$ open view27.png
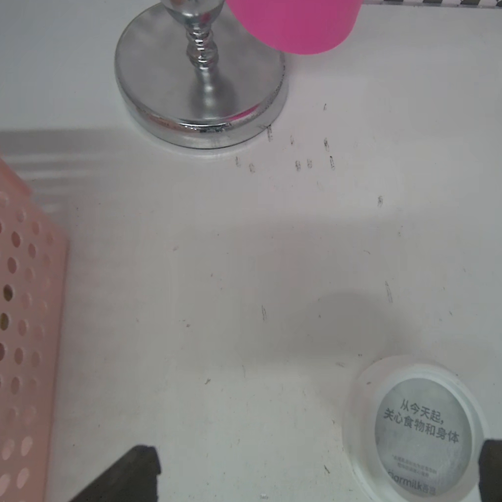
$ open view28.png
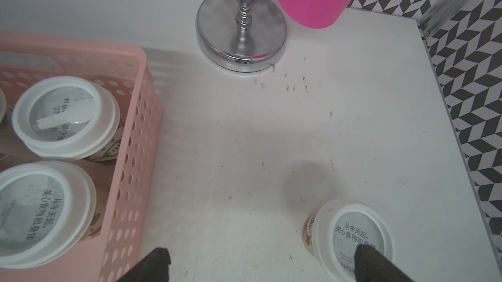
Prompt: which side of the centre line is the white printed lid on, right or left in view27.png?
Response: right

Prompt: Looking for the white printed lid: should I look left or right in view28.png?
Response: left

